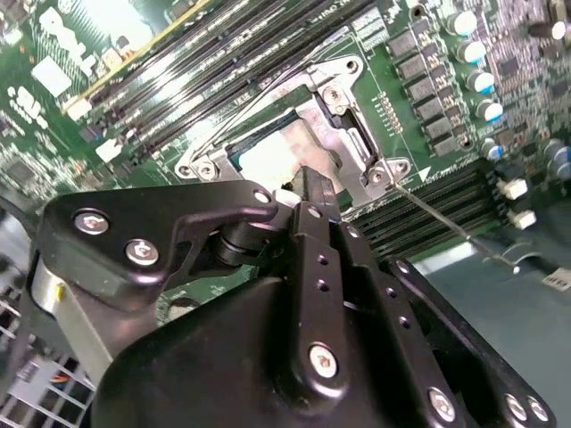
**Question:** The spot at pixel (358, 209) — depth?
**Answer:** 192mm

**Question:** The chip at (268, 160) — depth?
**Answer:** 170mm

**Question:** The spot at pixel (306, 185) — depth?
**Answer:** 147mm

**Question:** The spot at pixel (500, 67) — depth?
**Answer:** 154mm

